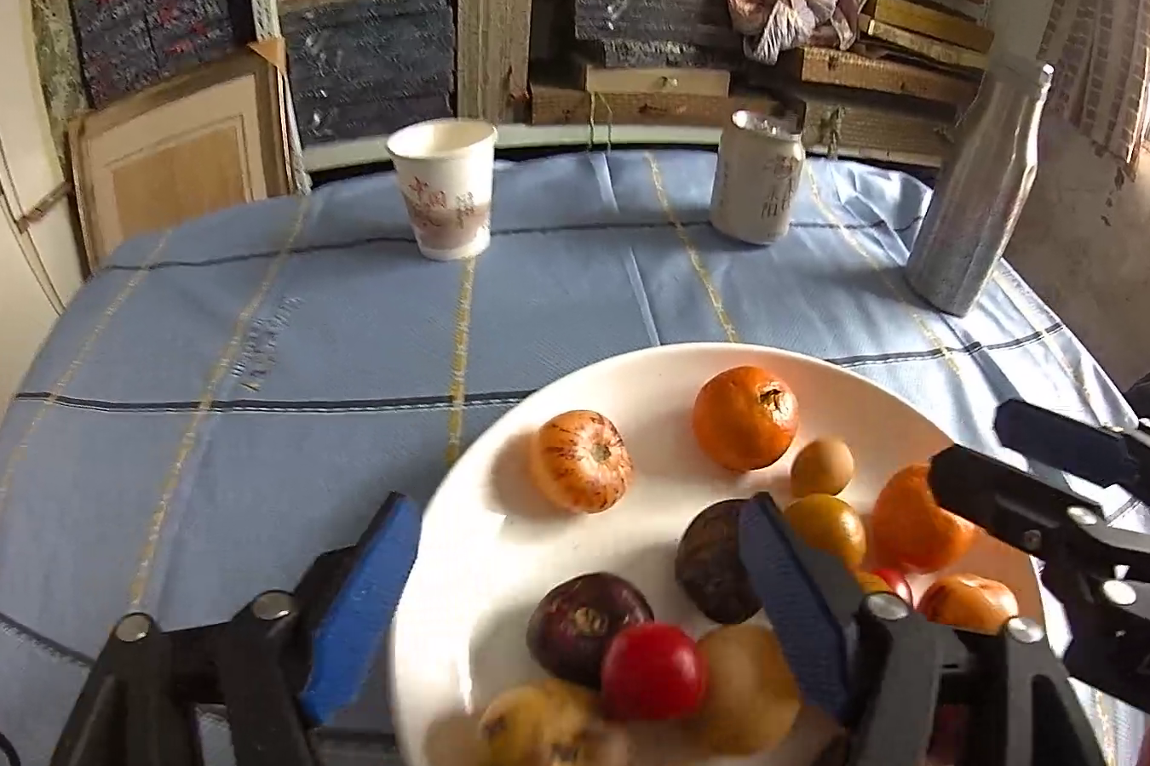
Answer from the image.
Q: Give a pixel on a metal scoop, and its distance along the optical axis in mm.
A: I don't see the metal scoop anywhere in the frame.
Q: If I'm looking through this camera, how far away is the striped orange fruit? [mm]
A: approximately 189mm
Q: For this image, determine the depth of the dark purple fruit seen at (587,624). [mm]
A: approximately 154mm
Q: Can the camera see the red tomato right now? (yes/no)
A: yes
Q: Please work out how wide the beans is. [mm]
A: No beans in view, so I can't say.
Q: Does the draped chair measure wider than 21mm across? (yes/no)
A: This image doesn't seem to have a draped chair in it.
